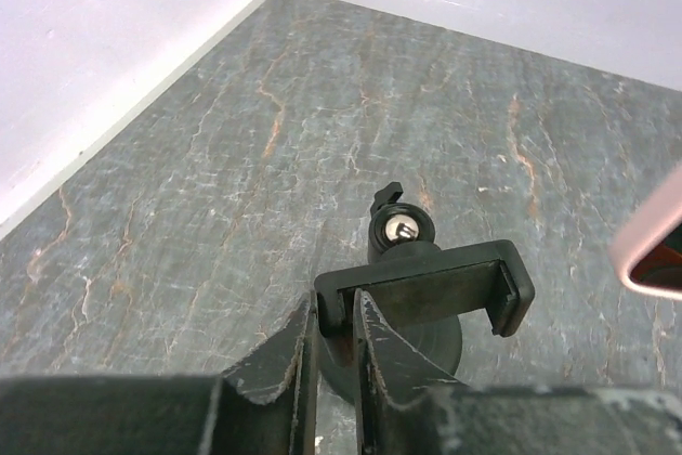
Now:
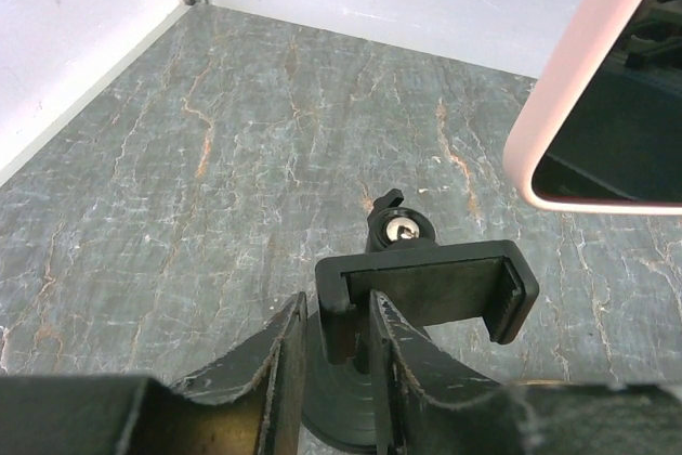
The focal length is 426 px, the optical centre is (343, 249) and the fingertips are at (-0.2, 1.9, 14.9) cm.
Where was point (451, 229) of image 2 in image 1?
[507, 231]
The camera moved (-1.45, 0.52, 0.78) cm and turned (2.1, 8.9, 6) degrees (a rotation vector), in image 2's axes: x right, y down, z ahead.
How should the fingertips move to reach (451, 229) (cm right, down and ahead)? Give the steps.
Same point in image 1: (507, 231)
Lens distortion: small
Corrected for the turn = (507, 231) rotated by (-2.1, -8.9, -6) degrees = (433, 234)
Disparity in x = 433 - 451 = -18 px
Pixels from centre = 433 - 343 = 90 px
Depth = (focal length · move right - pixels from centre · move ahead) / disparity = (426 · (-1.45) - 90 · 0.78) / (-18) = (-617.7 - 70.2) / (-18) = -687.9 / (-18) = 38.2 cm
Right of the camera = (x - centre x) · depth / focal length = (451 - 343) · 38.2 / 426 = 9.7 cm
Down from the camera = (y - centre y) · depth / focal length = (229 - 249) · 38.2 / 426 = -1.8 cm
From the fingertips = (right, down, depth) - fingertips = (9.7, -1.8, 38.2) - (-0.2, 1.9, 14.9) = (9.9, -3.7, 23.3) cm
Between the fingers? no
